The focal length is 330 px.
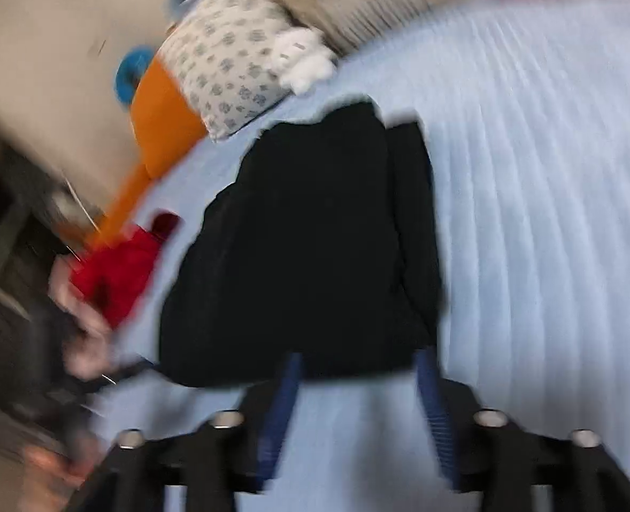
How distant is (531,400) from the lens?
126 mm

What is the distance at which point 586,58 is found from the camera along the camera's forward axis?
201mm

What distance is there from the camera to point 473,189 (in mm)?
222

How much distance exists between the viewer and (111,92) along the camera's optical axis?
1320 millimetres

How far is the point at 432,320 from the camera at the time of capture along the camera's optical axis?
17.9 cm

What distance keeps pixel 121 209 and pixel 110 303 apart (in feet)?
2.199

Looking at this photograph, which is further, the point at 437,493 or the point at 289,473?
the point at 289,473

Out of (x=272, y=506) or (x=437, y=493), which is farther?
(x=272, y=506)

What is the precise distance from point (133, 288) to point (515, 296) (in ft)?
2.447

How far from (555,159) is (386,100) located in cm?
26.5

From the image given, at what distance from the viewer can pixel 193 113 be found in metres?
1.013

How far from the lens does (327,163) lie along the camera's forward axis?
24.2 centimetres

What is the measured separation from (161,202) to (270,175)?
0.983 m

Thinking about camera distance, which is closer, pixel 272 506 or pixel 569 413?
pixel 569 413

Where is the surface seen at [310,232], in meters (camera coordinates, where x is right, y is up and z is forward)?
(-0.003, 0.015, 0.219)

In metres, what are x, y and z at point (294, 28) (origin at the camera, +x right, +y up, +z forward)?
(-0.066, 0.539, 0.646)

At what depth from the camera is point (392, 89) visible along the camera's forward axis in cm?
41.0
